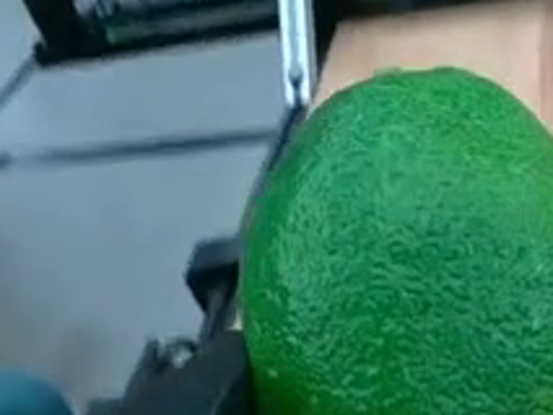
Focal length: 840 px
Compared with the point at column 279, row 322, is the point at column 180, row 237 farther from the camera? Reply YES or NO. YES
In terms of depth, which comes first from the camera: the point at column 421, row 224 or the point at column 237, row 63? point at column 421, row 224
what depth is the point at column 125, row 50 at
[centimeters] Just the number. 73.8
